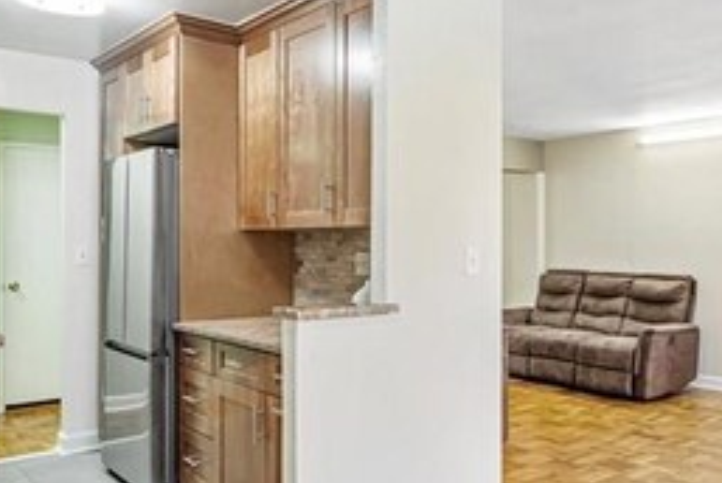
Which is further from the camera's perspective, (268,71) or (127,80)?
(127,80)

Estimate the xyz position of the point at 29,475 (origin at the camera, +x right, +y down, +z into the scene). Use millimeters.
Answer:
(-1648, 1238, 4510)

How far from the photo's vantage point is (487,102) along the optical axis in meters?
2.89

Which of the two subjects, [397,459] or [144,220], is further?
[144,220]

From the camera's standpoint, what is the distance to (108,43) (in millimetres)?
4556

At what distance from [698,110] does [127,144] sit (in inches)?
158

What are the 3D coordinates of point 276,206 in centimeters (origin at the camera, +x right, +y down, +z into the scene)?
(-34, -16, 374)

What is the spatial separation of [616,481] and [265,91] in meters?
2.61

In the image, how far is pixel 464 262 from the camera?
9.35 ft

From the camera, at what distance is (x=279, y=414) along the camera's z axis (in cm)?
295

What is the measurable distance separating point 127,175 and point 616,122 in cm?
397

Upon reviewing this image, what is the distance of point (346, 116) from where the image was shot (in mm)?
3168

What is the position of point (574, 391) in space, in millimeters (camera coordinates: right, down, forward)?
(1780, 1242, 5988)

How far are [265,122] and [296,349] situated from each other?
158 centimetres

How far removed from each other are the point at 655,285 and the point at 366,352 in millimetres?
4240

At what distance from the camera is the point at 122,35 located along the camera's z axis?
171 inches

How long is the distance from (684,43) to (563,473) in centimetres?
239

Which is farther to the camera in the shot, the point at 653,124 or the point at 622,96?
the point at 653,124

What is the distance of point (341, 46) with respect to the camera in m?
3.19

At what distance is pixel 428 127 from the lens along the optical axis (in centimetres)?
275

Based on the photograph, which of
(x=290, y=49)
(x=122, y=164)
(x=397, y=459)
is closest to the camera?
(x=397, y=459)

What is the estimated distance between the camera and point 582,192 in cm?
705

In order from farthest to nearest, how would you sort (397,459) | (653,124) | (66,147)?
(653,124) > (66,147) > (397,459)
